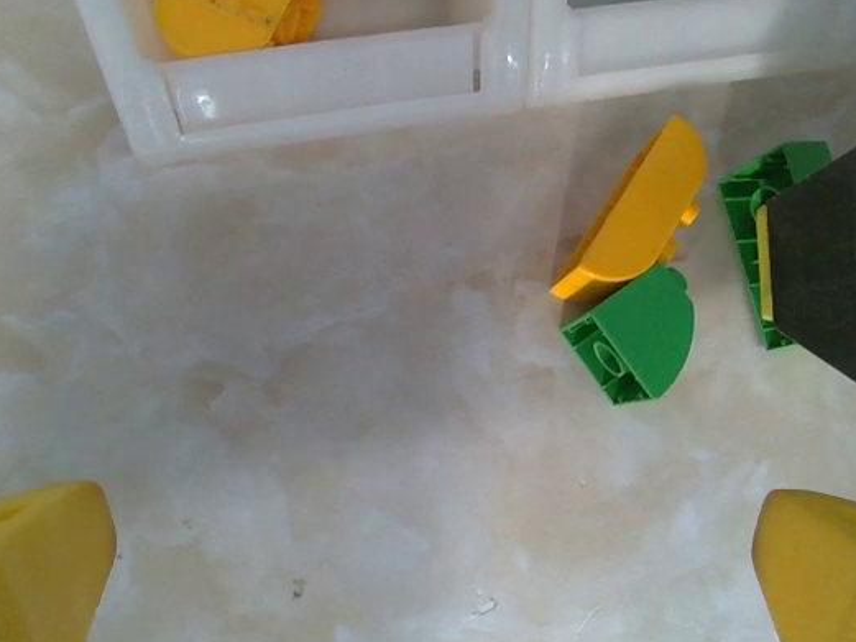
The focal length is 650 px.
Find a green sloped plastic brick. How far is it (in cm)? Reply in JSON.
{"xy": [633, 340], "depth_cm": 18.8}
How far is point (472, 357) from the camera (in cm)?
21.4
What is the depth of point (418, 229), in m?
0.223
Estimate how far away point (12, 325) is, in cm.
20.3
